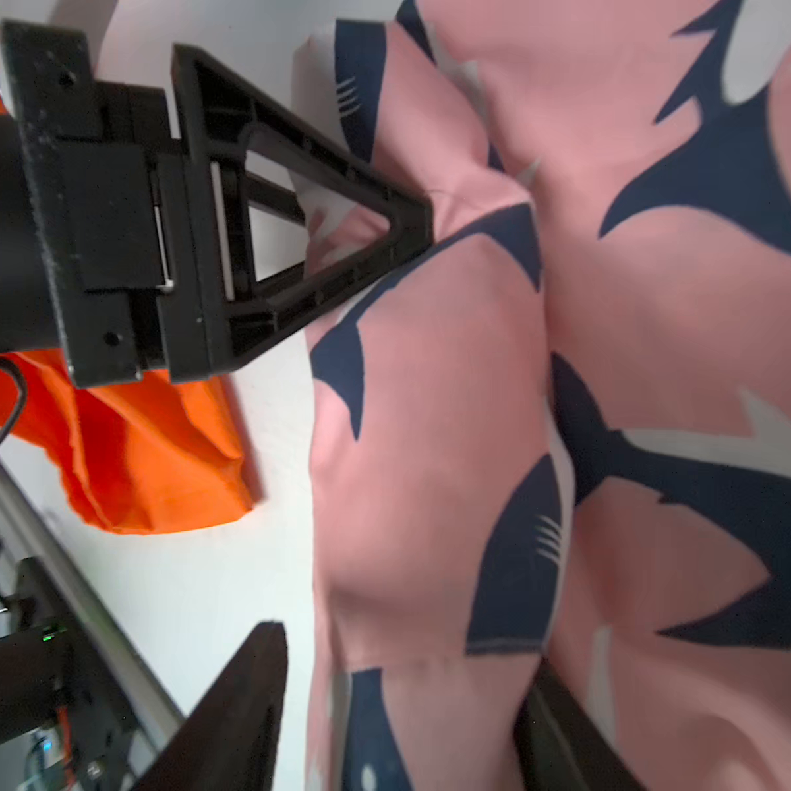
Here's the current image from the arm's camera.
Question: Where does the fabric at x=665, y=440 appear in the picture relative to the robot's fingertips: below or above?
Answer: Above.

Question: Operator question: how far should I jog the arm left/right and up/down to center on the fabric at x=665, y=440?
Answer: 7.9 cm right, then 2.0 cm up.

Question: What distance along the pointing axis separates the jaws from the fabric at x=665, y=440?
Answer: 4.5 cm.

